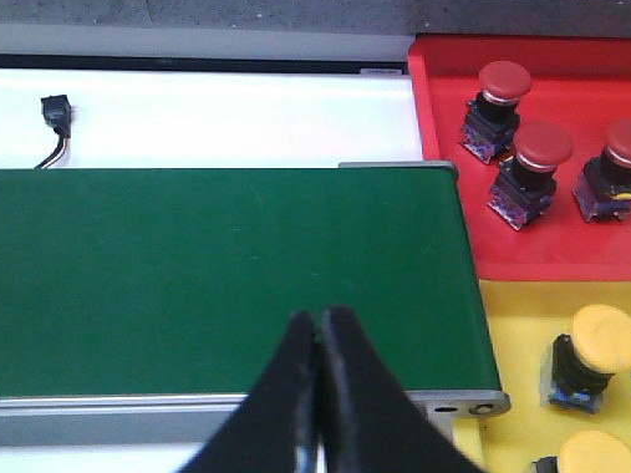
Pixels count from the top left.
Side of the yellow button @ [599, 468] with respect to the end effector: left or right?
Hmm, right.
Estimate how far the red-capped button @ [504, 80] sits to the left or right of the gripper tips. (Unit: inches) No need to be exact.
I'd say 5 inches to the right.
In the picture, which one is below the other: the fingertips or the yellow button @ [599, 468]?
The yellow button @ [599, 468] appears below the fingertips in the picture.
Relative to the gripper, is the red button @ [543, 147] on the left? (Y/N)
N.
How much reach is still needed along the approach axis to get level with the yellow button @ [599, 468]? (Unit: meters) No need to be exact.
The yellow button @ [599, 468] is 0.12 meters ahead.
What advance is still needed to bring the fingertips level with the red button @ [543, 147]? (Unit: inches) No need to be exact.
The red button @ [543, 147] is 11 inches ahead.
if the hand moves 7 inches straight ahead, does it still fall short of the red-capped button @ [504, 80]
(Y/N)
Y.
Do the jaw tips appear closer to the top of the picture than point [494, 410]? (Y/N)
Y.
